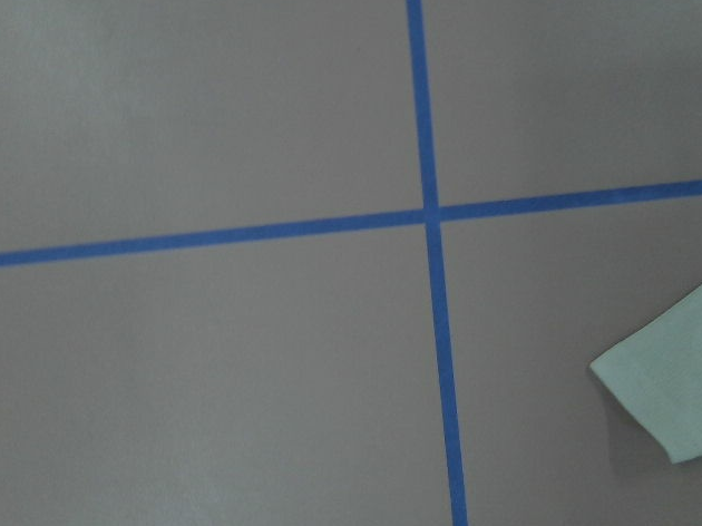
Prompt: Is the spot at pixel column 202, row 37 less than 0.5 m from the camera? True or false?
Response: True

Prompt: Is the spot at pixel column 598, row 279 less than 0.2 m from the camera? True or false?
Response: False

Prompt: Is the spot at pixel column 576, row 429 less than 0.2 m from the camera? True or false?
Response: False

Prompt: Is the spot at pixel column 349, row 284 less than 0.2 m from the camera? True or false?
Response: False

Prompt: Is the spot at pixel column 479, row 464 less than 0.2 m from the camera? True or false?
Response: False

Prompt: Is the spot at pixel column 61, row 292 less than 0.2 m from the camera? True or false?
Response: False

